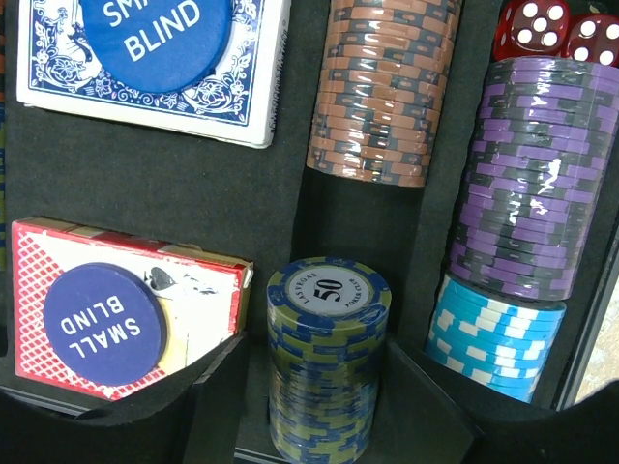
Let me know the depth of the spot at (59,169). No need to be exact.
16cm

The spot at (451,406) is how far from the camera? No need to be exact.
7cm

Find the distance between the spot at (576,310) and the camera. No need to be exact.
14cm

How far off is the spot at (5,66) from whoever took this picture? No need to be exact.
15cm

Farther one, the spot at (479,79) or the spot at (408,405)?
the spot at (479,79)

